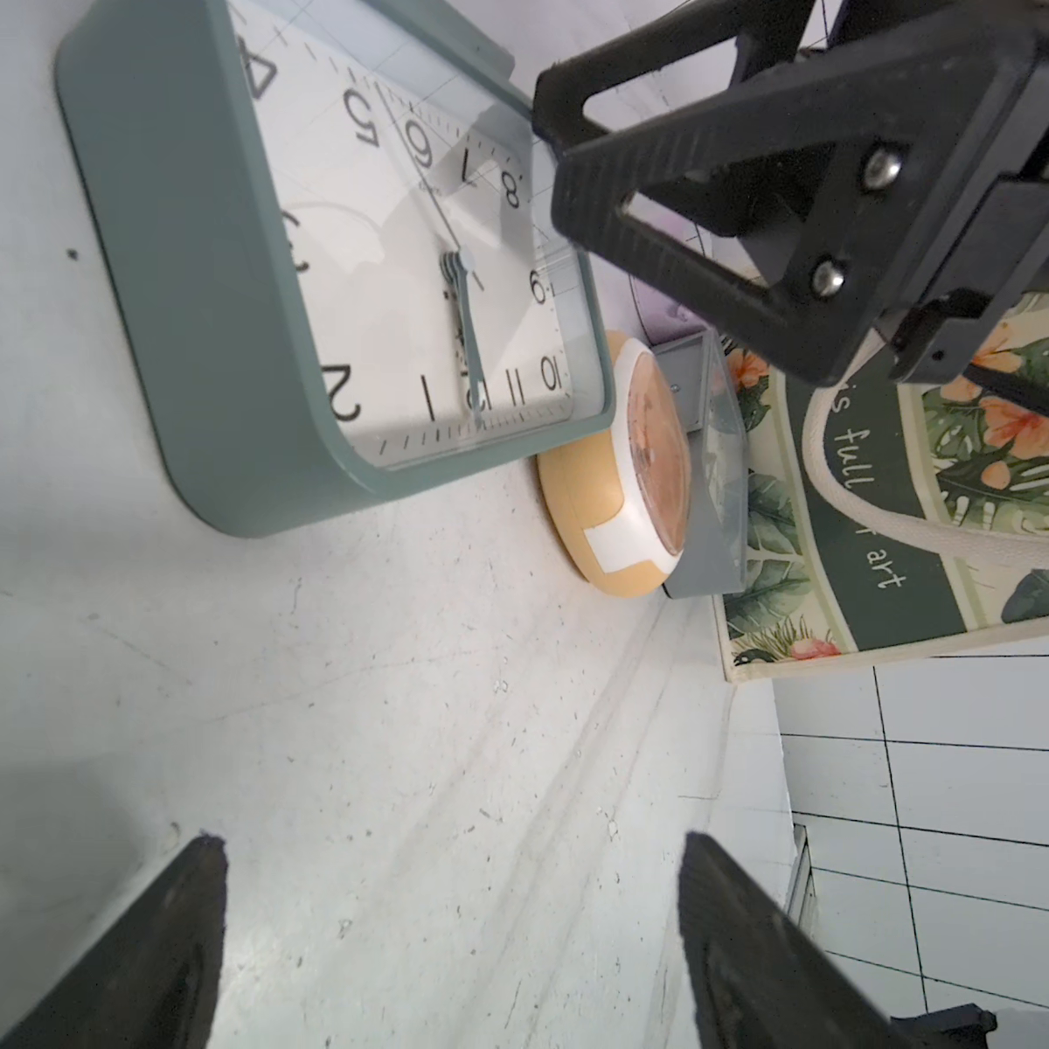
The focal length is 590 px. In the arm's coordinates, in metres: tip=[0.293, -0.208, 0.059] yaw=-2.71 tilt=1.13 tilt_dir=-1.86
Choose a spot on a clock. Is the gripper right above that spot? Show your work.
Clock: pixel (353, 289)
Spot straight below the gripper: (263, 829)
Error right in the picture ≈ -0.013 m (measured in the arm's xy plane; from this camera angle, the point appears right of the landing spot)
Error up in the picture ≈ 0.098 m
Picture right, in the arm's axes = (cos(yaw), sin(yaw)) = (cos(-2.71), sin(-2.71)) = (-0.908, -0.418)
Picture up, in the arm's axes = (-sin(yaw), cos(yaw)) = (0.418, -0.908)
Move = error right × picture right + error up × picture up = -0.013 × (-0.908, -0.418) + 0.098 × (0.418, -0.908) = (0.053, -0.084) m
Goal = tip + move = (0.293, -0.208) + (0.053, -0.084) = (0.346, -0.292) m
Distance to move = √(0.053² + (-0.084)²) = 0.099 m
Lined up (within 0.02 m)? 0.099 ≥ 0.02, so no
